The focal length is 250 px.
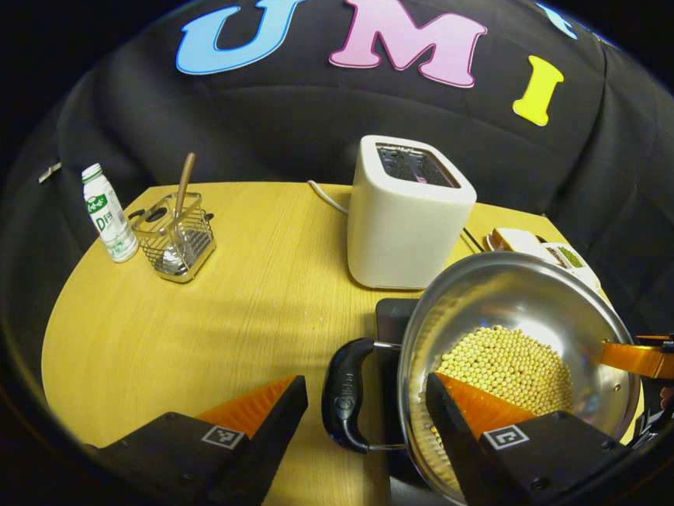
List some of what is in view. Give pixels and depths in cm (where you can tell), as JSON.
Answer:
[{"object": "white toaster", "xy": [406, 216], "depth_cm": 22.4}, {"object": "bottle", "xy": [109, 216]}, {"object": "wire basket", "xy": [177, 239]}, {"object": "black induction cooktop", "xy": [394, 313], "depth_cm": 22.9}, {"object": "steel pot", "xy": [530, 293], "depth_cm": 20.0}]

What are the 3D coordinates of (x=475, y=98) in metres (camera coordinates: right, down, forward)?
(0.320, -0.446, 0.427)

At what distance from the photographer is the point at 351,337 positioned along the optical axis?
25.5 centimetres

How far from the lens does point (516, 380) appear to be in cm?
15.8

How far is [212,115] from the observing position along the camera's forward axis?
46.4 centimetres

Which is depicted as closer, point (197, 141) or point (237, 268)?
point (237, 268)

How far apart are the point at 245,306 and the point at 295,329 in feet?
0.234

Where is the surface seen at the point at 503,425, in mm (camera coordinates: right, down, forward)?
(67, 81, 60)

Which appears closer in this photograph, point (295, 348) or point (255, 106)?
point (295, 348)

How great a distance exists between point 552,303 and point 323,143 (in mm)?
583

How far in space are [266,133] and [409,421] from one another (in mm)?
642

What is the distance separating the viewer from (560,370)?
0.506 feet

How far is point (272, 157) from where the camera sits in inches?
22.68

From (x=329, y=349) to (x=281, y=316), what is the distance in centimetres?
7.0

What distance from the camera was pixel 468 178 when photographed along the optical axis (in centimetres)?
61.0

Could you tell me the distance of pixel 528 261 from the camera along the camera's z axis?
192mm

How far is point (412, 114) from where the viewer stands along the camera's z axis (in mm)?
485

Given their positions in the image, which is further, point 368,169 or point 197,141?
point 197,141
